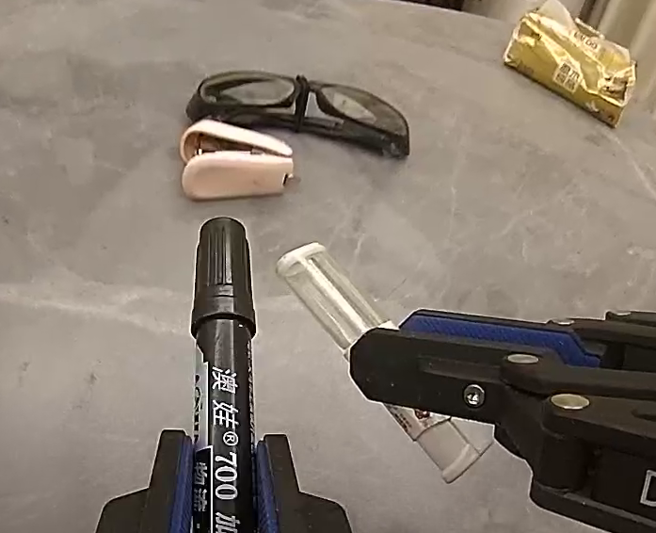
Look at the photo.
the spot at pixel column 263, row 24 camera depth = 48.2 cm
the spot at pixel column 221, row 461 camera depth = 11.2 cm
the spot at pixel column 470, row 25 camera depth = 61.5 cm
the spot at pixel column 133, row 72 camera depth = 38.0 cm
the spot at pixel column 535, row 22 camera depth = 52.4 cm
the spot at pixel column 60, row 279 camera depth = 24.1 cm
